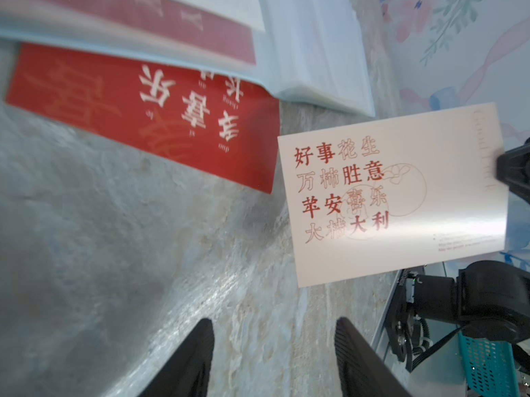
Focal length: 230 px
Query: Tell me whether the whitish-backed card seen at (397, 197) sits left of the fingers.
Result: nope
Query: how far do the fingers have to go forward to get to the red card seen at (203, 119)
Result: approximately 8.6 cm
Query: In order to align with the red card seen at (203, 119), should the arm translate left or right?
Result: left
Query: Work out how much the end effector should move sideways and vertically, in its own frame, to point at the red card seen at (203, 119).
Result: left: 4.5 cm, up: 6.4 cm
